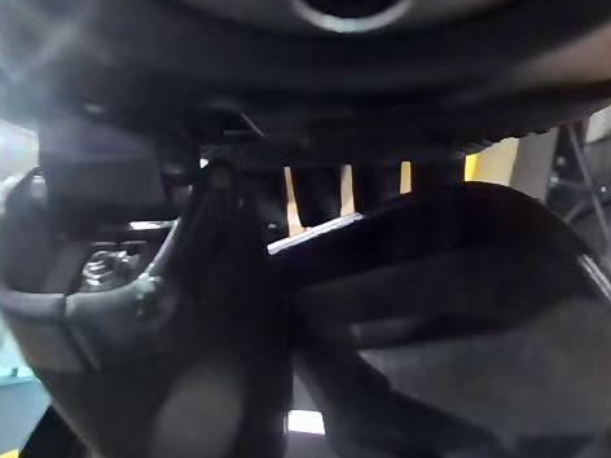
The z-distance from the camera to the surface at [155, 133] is 2.2 in.
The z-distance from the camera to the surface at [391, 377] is 3.9 in.
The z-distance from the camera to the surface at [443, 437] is 3.7 in.
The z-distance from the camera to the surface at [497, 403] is 3.8 in.
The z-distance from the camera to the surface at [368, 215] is 4.3 in.
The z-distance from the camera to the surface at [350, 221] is 4.3 in.
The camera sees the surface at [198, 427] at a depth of 2.5 in.
